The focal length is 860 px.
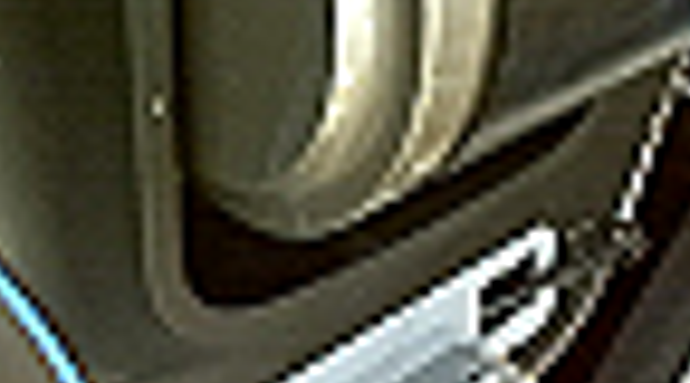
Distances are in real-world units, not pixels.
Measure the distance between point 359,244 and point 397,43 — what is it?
12.8 cm

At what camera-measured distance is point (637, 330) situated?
3.776 ft

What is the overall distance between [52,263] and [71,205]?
0.02 metres

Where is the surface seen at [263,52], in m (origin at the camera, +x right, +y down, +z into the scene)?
(-0.016, -0.028, 0.169)

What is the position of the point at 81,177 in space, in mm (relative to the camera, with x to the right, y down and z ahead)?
(-62, -3, 198)

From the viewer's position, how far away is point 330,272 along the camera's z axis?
0.26 meters

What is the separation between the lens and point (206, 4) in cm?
17.5

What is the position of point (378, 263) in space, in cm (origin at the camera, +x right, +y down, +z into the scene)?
(1.0, 2.2, 27.2)

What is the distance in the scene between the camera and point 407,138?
0.528ft

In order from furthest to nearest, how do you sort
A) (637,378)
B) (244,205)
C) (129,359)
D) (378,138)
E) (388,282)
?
(637,378) > (388,282) > (129,359) > (244,205) > (378,138)

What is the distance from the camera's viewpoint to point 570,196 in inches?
15.62

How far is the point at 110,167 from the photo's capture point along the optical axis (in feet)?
0.63

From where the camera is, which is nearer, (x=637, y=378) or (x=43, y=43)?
(x=43, y=43)

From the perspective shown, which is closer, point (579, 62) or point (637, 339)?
point (579, 62)

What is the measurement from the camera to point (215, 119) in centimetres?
18.7

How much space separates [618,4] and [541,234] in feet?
0.69

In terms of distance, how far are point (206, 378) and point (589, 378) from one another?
105.5 cm

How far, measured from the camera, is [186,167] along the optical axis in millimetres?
202

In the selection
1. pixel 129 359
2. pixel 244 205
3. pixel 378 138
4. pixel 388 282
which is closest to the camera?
pixel 378 138

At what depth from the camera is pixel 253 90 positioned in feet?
0.57

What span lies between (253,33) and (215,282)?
0.09 metres

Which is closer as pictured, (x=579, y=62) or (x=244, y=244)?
(x=579, y=62)

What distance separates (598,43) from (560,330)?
0.26 meters
